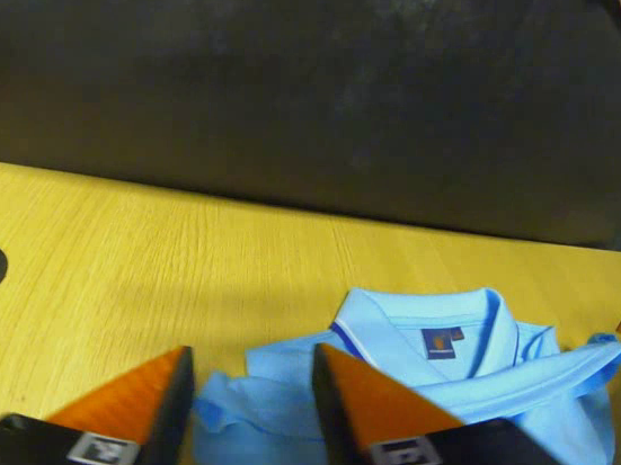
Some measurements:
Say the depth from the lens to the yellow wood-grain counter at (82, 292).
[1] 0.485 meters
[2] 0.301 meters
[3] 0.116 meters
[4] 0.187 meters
4
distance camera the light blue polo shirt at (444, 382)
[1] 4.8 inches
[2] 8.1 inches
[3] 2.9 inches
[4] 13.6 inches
2
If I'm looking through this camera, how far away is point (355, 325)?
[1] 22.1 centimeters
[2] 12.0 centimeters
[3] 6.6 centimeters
1
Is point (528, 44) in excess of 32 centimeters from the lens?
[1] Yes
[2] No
2
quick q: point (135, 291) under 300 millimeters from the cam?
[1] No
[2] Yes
2
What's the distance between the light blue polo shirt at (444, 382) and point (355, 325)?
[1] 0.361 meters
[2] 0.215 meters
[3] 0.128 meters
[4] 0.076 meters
4
